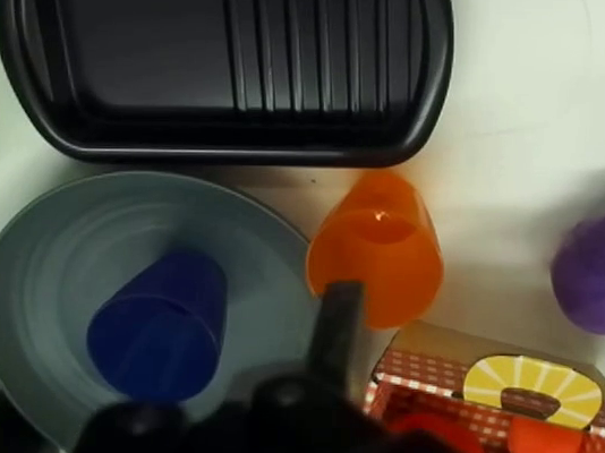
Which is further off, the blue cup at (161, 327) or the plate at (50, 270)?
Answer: The plate is deeper.
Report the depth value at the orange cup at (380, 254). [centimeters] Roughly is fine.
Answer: It's roughly 53 cm from the lens.
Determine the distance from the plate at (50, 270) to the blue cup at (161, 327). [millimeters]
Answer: 132 mm or so.
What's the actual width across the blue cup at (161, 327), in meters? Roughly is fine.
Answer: Best guess: 0.09 m.
